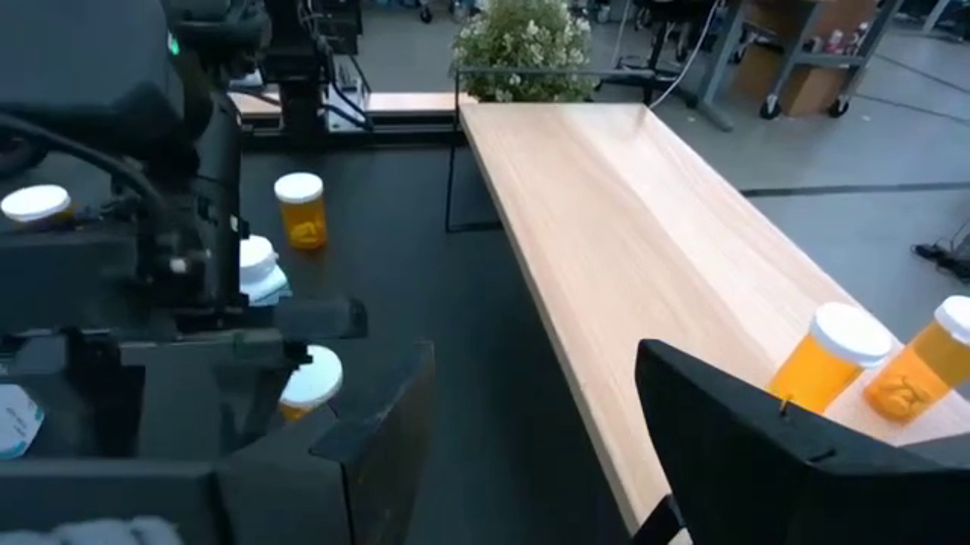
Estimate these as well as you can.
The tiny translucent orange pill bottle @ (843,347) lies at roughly seven inches from the camera.
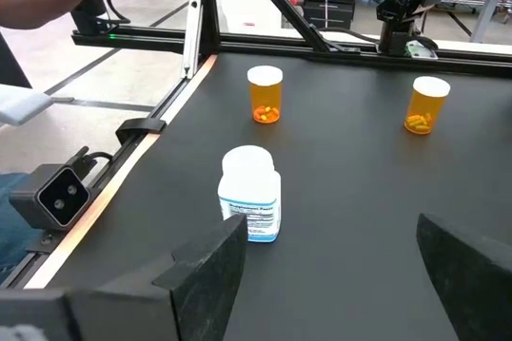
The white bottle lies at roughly ten inches from the camera.
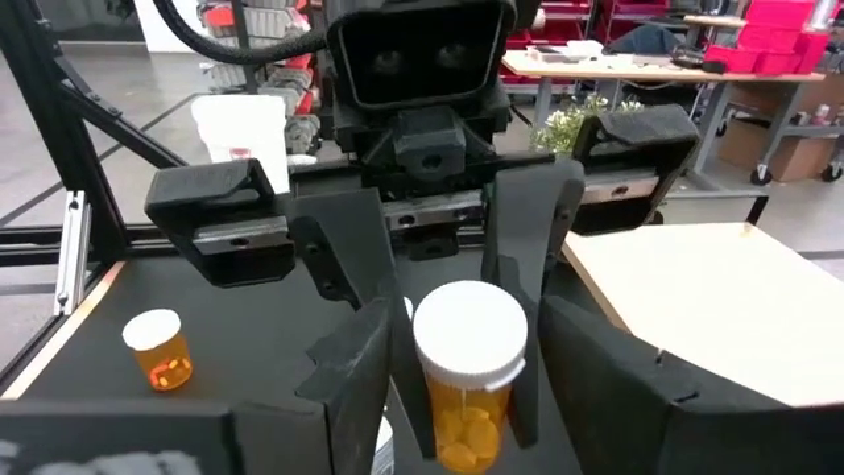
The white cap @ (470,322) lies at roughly four inches from the camera.
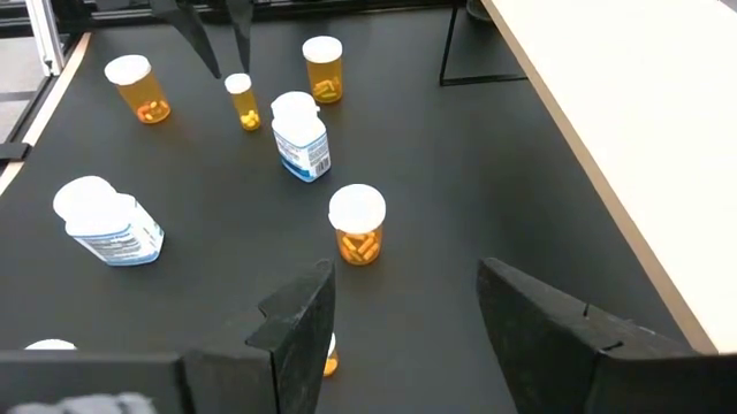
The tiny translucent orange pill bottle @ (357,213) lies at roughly twelve inches from the camera.
